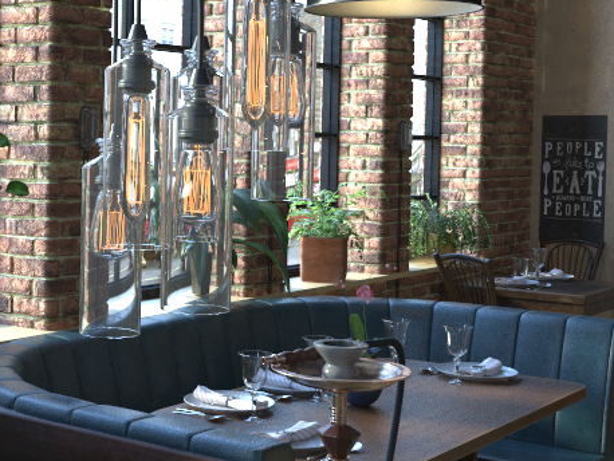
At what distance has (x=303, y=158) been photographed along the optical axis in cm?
149

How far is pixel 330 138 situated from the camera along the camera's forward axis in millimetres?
6028

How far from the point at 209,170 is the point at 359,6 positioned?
8.92 ft

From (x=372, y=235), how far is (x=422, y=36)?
150 centimetres

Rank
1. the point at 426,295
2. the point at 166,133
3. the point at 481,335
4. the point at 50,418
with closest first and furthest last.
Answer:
the point at 166,133
the point at 50,418
the point at 481,335
the point at 426,295

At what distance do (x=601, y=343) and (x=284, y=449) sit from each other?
7.57ft

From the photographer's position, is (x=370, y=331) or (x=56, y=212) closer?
(x=56, y=212)

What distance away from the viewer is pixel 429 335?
489 cm

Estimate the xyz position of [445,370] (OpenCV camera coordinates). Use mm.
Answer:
(471, 485, 4322)

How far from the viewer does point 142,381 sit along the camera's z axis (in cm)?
396

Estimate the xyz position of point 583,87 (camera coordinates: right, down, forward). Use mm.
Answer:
(1620, -862, 7489)

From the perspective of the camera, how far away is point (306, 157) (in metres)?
1.50

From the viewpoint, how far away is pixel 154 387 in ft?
13.2

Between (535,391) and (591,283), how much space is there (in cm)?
282

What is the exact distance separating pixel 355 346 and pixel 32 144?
2583mm

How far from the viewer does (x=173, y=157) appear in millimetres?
1278

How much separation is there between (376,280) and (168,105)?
4.49 metres

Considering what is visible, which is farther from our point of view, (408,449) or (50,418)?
(408,449)

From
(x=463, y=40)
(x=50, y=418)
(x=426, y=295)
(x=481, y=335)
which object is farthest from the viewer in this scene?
(x=463, y=40)

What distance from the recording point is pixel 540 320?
15.5ft

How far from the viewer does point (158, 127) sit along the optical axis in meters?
1.37

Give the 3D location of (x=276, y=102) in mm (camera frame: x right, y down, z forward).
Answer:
(-35, -148, 1380)

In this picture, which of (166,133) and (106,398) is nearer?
(166,133)
